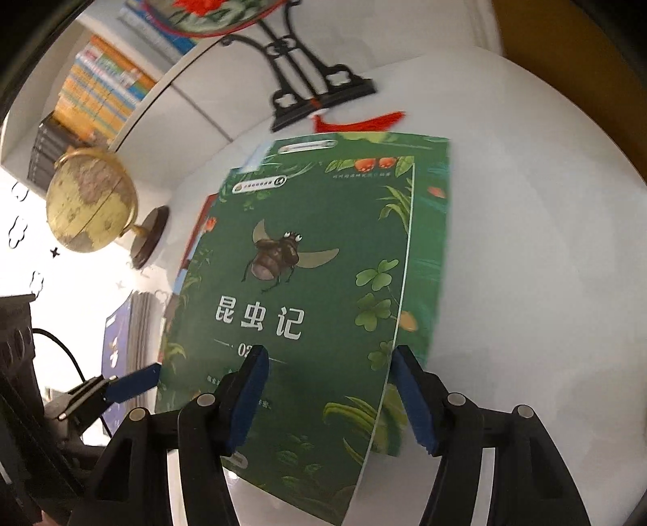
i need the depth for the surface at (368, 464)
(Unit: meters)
0.108 meters.
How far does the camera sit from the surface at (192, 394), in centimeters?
14.4 centimeters.
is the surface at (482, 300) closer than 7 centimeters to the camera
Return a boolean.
False
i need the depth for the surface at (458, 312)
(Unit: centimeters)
12.5 centimeters.
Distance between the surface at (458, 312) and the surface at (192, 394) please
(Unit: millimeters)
179 millimeters.
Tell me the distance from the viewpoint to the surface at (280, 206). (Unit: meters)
0.175 meters.
